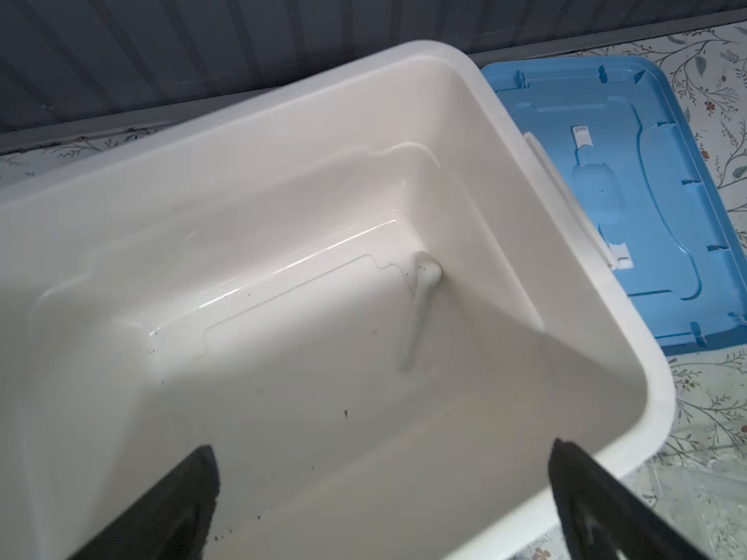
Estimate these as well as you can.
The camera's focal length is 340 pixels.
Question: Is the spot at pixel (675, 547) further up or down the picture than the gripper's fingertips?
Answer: down

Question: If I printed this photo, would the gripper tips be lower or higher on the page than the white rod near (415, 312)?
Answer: lower

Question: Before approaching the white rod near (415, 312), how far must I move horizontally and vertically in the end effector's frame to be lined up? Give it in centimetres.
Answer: right: 3.4 centimetres; down: 9.4 centimetres

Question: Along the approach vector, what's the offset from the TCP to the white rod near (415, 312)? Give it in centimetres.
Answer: about 21.3 centimetres

